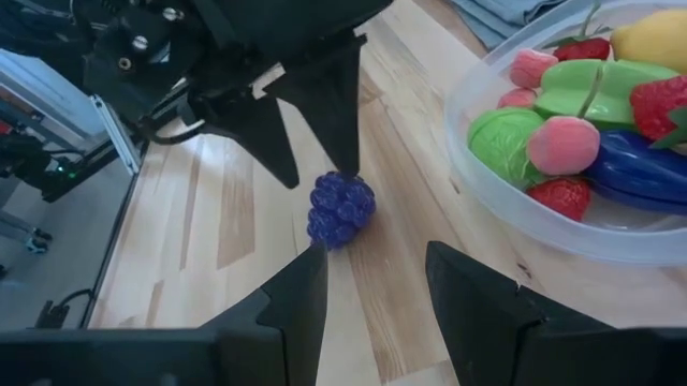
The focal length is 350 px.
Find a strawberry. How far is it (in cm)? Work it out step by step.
Position in the image: (564, 193)
Opposite edges: (543, 182), (588, 205)
Span in the image = sqrt((588 - 543)**2 + (205 - 182)**2) = 51 px
Actual span ~ 2.5 cm
Depth = focal length * actual span / span in the image = 350 * 2.5 / 51 = 17.2 cm
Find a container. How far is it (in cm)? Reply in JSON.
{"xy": [624, 235], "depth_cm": 13.8}
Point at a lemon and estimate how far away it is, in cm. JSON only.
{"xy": [649, 41], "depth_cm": 19.7}
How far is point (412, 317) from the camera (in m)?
0.215
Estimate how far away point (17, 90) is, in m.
3.169
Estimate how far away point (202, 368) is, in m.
0.035
